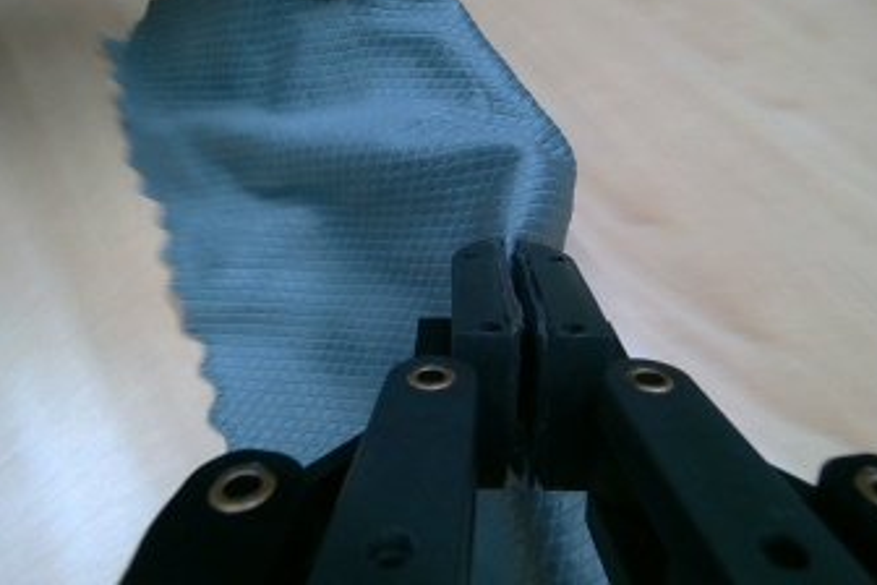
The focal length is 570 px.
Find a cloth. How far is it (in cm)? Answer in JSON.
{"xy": [348, 147], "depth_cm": 14.9}
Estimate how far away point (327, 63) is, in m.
0.166
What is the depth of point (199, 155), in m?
0.181
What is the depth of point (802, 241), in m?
0.203
